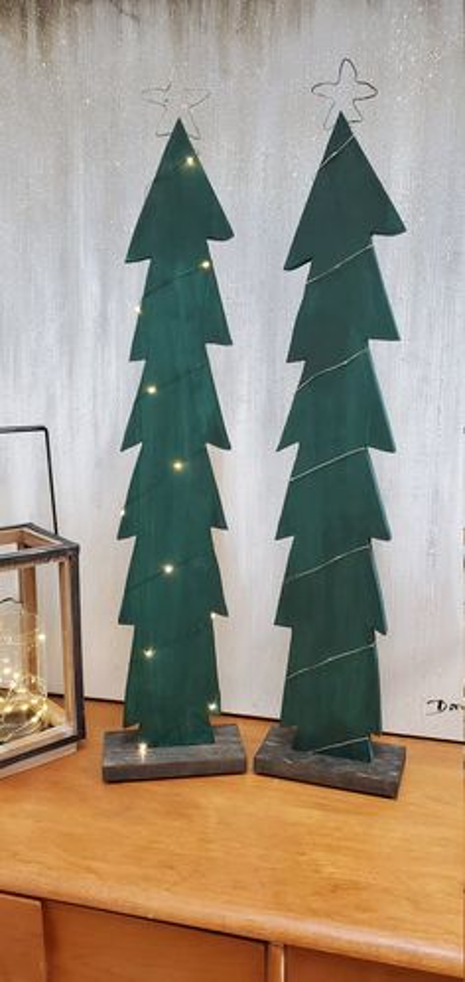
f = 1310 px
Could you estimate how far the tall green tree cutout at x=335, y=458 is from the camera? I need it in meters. 1.208 m.
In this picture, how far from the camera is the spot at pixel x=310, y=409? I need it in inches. 47.6 in.
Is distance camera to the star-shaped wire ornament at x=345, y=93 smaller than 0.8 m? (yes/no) No.
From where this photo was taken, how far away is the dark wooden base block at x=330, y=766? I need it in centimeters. 124.2 cm.
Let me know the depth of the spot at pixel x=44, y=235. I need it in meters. 1.339 m.
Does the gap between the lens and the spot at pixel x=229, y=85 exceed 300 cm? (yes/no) No.
